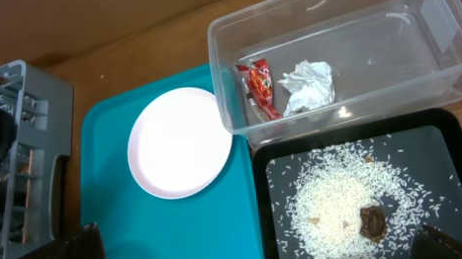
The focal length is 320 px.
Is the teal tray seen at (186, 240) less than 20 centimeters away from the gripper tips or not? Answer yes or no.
No.

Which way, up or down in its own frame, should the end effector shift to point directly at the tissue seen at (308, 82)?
Down.

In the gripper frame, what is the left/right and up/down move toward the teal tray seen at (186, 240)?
Left by 10.5 centimeters, down by 28.6 centimeters.

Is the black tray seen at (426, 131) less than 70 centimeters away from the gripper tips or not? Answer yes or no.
Yes.

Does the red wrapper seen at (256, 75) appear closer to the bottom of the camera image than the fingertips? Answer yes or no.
No.

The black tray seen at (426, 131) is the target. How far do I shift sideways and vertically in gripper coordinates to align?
Right by 22.9 centimeters, down by 11.8 centimeters.

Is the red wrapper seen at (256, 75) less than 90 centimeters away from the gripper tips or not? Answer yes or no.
Yes.

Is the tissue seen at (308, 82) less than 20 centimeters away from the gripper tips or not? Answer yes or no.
No.

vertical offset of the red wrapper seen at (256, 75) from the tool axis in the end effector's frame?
Down by 7.2 centimeters.

